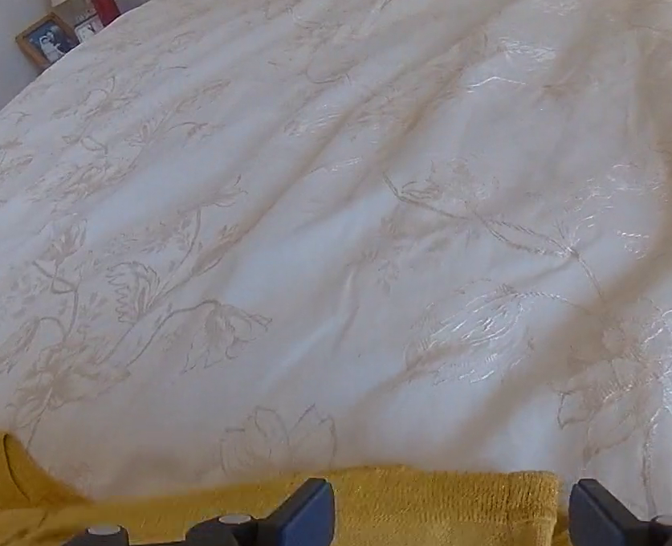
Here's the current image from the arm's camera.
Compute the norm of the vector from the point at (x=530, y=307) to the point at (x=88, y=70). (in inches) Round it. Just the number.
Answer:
34
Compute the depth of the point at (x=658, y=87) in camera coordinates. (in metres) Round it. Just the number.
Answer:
0.36
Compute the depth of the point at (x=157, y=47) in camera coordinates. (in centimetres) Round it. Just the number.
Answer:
82
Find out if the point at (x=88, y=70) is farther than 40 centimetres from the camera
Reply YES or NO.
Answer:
YES.
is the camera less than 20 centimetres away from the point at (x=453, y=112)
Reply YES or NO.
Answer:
NO.
